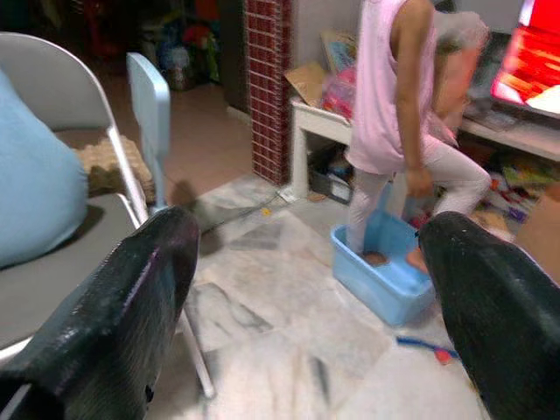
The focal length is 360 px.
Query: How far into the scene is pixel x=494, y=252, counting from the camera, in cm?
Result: Maybe 7.3 cm.
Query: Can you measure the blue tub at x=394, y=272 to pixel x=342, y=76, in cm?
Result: Estimated: 64.6 cm.
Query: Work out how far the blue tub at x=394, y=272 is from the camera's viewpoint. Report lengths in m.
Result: The camera is 1.119 m from the blue tub at x=394, y=272.
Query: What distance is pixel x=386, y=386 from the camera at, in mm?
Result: Depth: 870 mm.
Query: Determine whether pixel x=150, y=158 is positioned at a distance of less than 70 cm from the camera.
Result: nope
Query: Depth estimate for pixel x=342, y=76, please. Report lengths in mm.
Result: Approximately 1133 mm.
